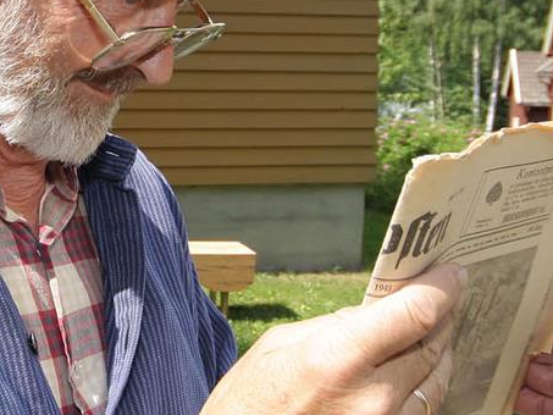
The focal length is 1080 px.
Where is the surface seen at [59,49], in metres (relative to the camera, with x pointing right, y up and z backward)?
(-0.28, 0.21, -1.41)

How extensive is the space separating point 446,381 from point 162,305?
537 millimetres

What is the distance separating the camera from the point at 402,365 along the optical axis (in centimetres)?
110

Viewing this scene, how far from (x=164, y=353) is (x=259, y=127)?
763 centimetres

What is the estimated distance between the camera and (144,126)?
29.0 feet

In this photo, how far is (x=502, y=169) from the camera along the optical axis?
121cm

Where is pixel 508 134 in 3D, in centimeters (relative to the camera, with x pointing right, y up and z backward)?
(25, 8, -115)

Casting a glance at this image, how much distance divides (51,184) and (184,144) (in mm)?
7379

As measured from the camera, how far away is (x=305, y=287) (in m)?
8.68

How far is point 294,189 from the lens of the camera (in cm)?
929

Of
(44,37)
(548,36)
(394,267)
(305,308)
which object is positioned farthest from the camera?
(548,36)

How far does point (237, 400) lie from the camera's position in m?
1.11

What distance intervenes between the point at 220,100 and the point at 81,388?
764 centimetres

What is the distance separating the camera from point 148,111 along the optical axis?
8814mm

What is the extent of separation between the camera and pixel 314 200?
30.6 ft

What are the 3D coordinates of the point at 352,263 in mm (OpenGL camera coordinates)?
(652, -477, -9402)

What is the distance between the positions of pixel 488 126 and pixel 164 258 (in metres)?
35.9

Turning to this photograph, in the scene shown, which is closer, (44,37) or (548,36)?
(44,37)

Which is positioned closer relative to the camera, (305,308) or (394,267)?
(394,267)

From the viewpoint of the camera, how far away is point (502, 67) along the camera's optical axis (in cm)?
4642

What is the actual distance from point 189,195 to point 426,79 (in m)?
39.8

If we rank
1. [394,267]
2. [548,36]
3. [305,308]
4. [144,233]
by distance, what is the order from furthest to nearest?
[548,36] > [305,308] > [144,233] > [394,267]

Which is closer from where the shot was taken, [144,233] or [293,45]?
[144,233]
